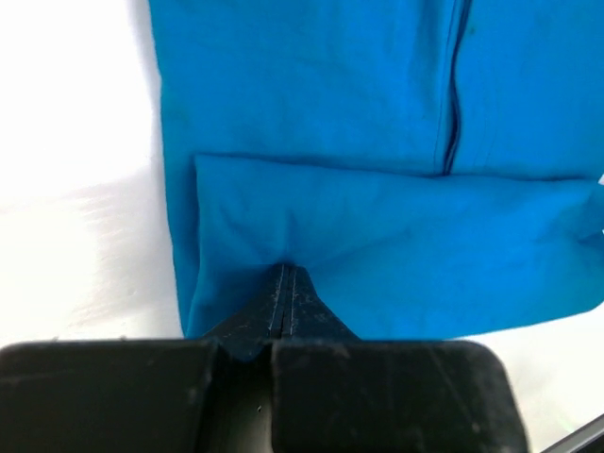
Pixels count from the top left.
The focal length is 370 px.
Camera-to-pixel (274, 50) range in millimeters? No need to be exact. Write numbers in words.
one hundred twenty-four millimetres
Which of the two, pixel (324, 215) or pixel (582, 225), is further from the camera?
pixel (582, 225)
Is the gap between the camera and pixel (538, 226) smaller than 100 millimetres?
no
What is the direct line distance between pixel (324, 215) and pixel (582, 225) in millimeters? No need to be exact. Write numbers in words.
one hundred sixty-seven millimetres
What's the camera's distance to pixel (130, 59) in millimeters? No need to be exact. Write numbers in words.
one hundred fifteen millimetres
